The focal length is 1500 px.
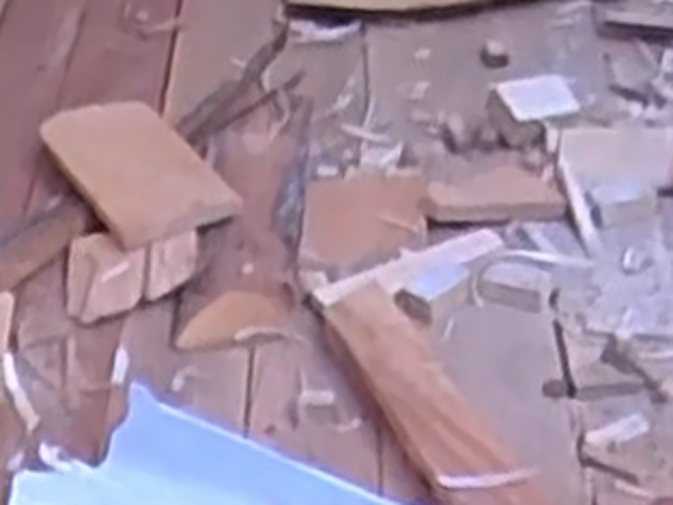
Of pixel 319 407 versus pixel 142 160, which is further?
pixel 142 160

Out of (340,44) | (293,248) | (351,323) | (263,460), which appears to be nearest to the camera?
(263,460)

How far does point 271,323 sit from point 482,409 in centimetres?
17.9

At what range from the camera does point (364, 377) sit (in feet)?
3.226

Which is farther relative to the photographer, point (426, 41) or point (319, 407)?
point (426, 41)

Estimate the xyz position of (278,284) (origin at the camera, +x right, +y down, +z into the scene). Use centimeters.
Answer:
(-4.2, 2.3, 108.5)

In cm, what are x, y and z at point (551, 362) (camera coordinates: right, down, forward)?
(14.5, 7.4, 101.6)

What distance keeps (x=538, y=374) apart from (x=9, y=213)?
0.448 m

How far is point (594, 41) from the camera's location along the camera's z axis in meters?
1.410

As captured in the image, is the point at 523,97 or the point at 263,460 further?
the point at 523,97

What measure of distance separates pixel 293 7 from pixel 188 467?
0.648 meters

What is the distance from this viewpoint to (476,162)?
4.008ft

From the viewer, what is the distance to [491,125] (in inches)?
49.94

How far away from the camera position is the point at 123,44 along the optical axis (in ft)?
4.811

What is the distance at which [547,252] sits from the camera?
3.635 feet

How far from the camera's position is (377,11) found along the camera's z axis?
1444 mm

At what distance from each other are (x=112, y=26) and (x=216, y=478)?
71.3 centimetres

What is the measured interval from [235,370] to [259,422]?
0.185 feet

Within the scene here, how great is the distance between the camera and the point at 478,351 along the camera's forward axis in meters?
1.013

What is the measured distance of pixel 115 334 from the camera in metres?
1.061

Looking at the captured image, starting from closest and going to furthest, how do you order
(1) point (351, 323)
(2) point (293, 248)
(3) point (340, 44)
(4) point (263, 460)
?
(4) point (263, 460) → (1) point (351, 323) → (2) point (293, 248) → (3) point (340, 44)

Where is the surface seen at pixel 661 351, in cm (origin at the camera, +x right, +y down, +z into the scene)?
(22.0, 6.7, 102.3)

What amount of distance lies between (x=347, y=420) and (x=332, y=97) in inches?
17.09
